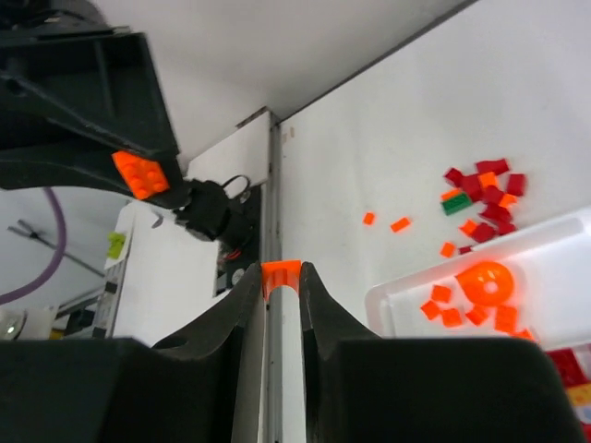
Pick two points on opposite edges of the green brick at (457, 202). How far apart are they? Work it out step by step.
Real size ≈ 3.1 cm
Opposite edges: (443, 209), (469, 198)
Size in the image = √((469 − 443)² + (209 − 198)²) = 28 px
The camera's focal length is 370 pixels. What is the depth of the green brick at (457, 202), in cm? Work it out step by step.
Distance from the camera = focal length × real size ÷ size in the image = 370 × 3.1 ÷ 28 = 41.0 cm
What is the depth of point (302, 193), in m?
0.623
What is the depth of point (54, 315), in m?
1.020
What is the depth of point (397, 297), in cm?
43.3
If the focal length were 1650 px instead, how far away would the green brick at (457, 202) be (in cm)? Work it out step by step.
Distance from the camera = focal length × real size ÷ size in the image = 1650 × 3.1 ÷ 28 = 182.7 cm
